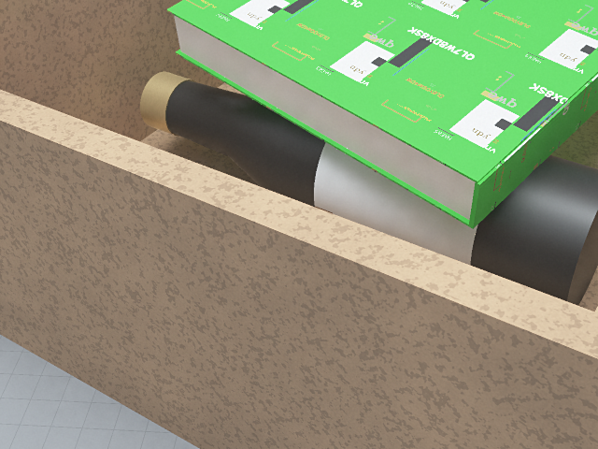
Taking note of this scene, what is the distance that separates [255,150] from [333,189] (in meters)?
0.045

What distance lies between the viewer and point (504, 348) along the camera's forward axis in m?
0.185

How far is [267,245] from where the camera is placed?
0.213m

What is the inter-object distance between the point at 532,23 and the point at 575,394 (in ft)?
0.693

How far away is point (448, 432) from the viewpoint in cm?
21.3

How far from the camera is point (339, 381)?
0.228m

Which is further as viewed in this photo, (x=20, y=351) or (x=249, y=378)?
(x=20, y=351)

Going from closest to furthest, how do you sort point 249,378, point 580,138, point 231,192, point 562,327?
point 562,327 < point 231,192 < point 249,378 < point 580,138

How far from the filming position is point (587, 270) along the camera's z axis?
1.102ft

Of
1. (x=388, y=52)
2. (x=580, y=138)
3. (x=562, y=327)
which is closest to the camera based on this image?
(x=562, y=327)

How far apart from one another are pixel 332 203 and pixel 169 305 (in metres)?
0.121

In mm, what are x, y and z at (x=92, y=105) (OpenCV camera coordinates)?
(-105, -61, 419)

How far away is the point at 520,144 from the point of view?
0.987 feet

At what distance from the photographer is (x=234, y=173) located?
1.418 ft

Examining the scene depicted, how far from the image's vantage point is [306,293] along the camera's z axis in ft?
0.706

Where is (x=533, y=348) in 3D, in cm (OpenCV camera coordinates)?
(5.1, 2.7, 18.0)

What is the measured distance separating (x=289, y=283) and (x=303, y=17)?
0.179 m

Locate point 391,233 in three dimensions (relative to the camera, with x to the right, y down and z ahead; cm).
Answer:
(3.9, 0.4, 35.0)

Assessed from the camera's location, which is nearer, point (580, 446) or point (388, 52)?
point (580, 446)

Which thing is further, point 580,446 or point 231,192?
point 231,192

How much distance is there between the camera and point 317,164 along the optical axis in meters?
0.357

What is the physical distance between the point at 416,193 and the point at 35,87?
0.615ft

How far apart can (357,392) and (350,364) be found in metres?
0.010
